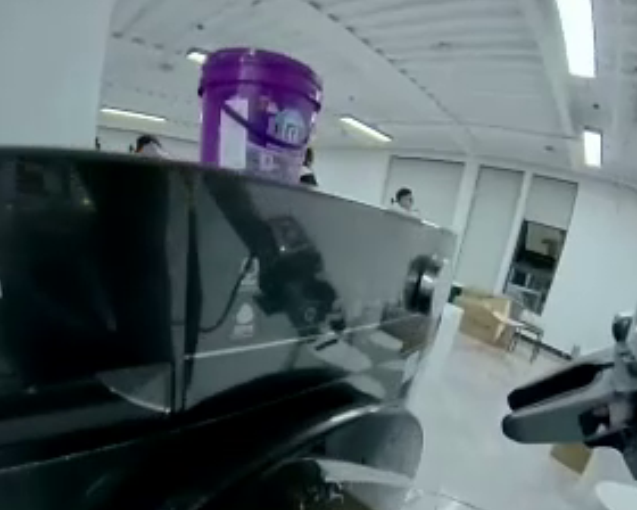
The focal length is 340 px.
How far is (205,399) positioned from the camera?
0.556 feet

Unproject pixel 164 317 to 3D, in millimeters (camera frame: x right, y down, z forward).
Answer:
(-70, 27, 147)

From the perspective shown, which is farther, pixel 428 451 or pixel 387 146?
pixel 387 146

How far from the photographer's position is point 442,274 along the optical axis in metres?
0.361

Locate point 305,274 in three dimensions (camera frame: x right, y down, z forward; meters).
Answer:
(-0.007, 0.012, 0.215)

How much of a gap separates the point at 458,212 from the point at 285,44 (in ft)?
11.828

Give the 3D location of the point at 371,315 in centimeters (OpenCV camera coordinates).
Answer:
(4.5, 4.9, 28.8)

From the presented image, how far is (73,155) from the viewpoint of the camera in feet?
0.373

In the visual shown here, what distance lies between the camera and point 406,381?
1.290ft

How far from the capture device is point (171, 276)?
0.485ft

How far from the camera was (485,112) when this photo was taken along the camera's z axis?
413.3 cm

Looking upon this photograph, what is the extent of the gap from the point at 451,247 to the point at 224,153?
29.4 cm

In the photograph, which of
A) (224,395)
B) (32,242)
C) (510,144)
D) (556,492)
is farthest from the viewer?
(510,144)

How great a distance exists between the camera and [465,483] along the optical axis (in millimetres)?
1515

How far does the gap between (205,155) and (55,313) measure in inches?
14.87

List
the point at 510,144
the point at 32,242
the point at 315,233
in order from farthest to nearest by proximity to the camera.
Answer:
the point at 510,144 → the point at 315,233 → the point at 32,242

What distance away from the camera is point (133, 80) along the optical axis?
3953mm

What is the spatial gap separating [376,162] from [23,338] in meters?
6.556

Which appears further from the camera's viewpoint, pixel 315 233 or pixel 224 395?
pixel 315 233

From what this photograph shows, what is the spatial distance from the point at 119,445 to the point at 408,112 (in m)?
5.249

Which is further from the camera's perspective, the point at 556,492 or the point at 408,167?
the point at 408,167

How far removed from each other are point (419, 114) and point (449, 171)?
1447 millimetres

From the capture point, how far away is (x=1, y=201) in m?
0.095
